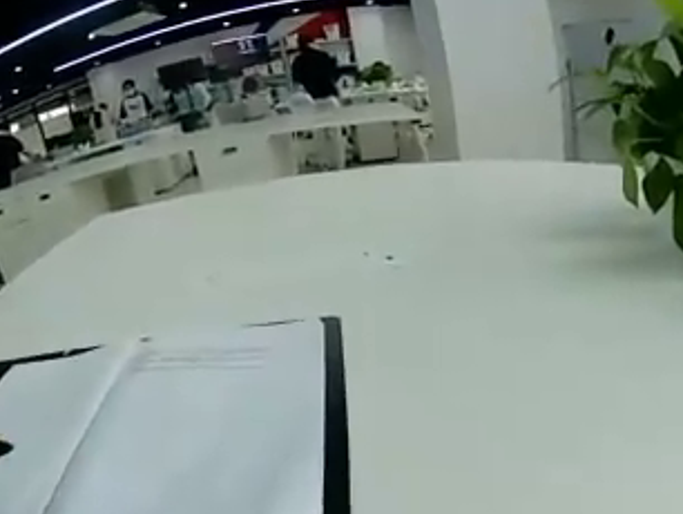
**does point (257, 146) sit further than 4 m away from the lens
Yes or no?**
no

**Give the depth of point (320, 347) relative to the camera.**
0.404 m

**What's the difference between how far point (195, 34) is and how far point (398, 481) is from the camera?**
5.665 m

**Going by depth from the camera, is point (235, 443) the nearer one relative to point (56, 224)? Yes or no?**
yes

**distance from point (320, 347) to point (56, 224)?**
2.522 m

**I'd like the distance from the camera to point (585, 421).**
0.295 m

